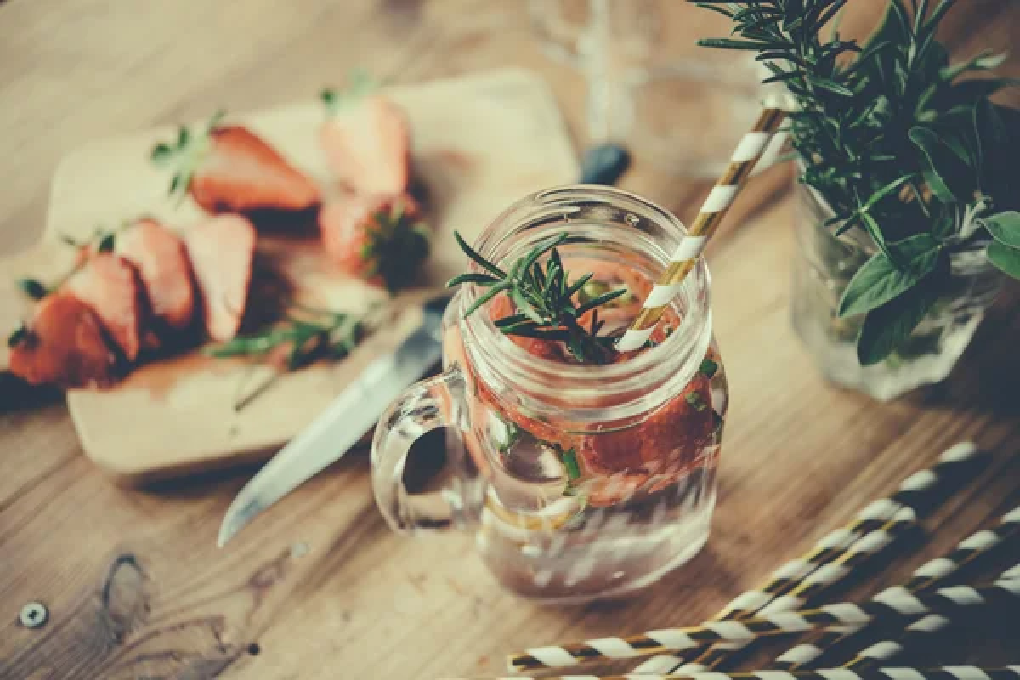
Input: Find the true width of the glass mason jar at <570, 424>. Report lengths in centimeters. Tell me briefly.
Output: The span of the glass mason jar at <570, 424> from edge to edge is 9.6 cm.
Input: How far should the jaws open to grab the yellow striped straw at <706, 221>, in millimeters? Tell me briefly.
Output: The real-world width of the yellow striped straw at <706, 221> is close to 6 mm.
